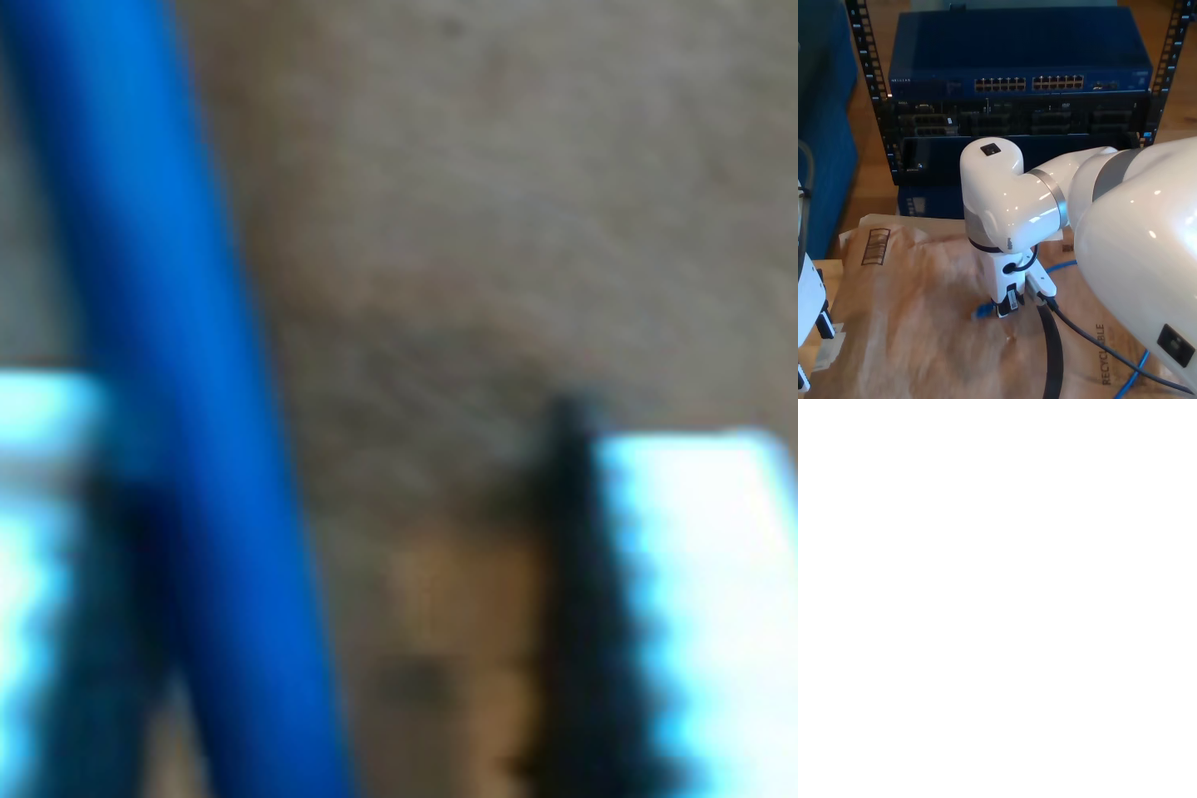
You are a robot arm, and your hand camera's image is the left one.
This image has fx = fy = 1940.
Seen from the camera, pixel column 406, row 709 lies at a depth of 94 mm.
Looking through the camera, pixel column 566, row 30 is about 83 mm away.
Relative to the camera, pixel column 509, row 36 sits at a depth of 83 mm.
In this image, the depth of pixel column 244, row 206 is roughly 85 mm.
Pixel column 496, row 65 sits 84 mm from the camera.
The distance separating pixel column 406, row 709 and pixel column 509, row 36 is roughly 33 mm.
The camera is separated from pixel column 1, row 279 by 90 mm.
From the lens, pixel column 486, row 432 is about 89 mm away.
